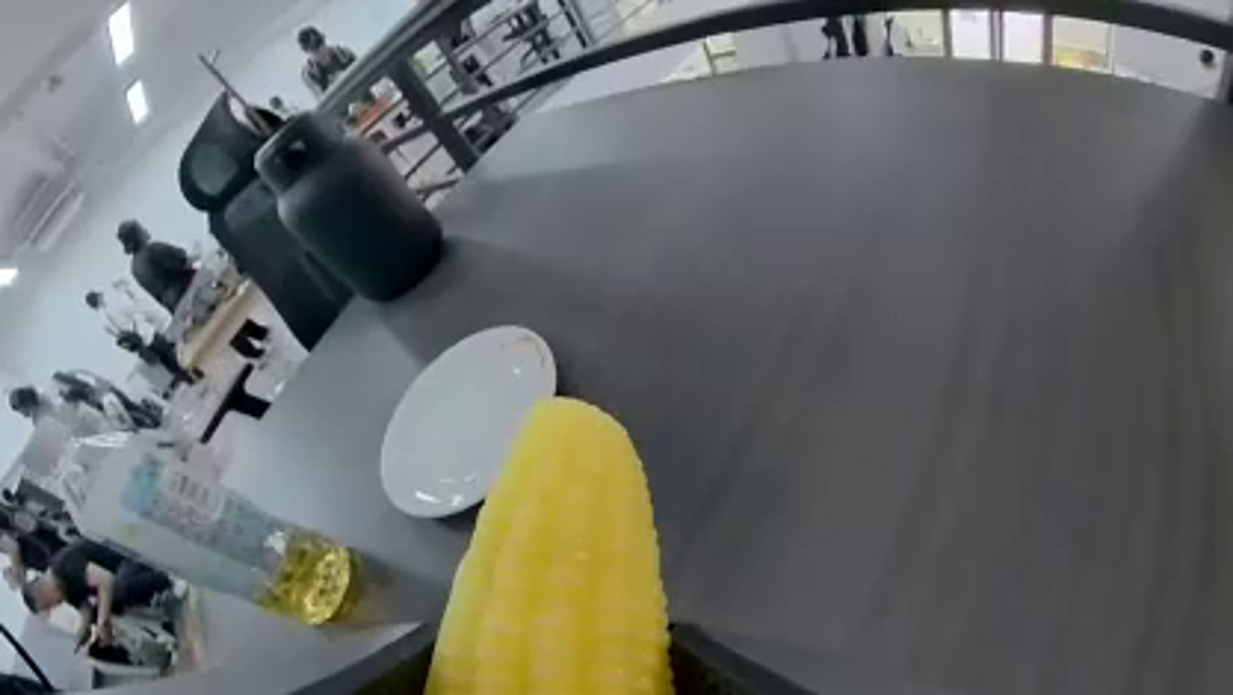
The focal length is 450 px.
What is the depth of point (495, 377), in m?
0.286
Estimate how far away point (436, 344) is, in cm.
35.8
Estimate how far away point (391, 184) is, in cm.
40.7
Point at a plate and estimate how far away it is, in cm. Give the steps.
Position in the image: (468, 418)
Edges: (402, 509), (521, 329)
Apparent span = √((521 − 402)² + (509 − 329)²) = 216 px
True span ≈ 13.6 cm
Depth = focal length × true span ÷ apparent span = 450 × 13.6 ÷ 216 = 28.3 cm
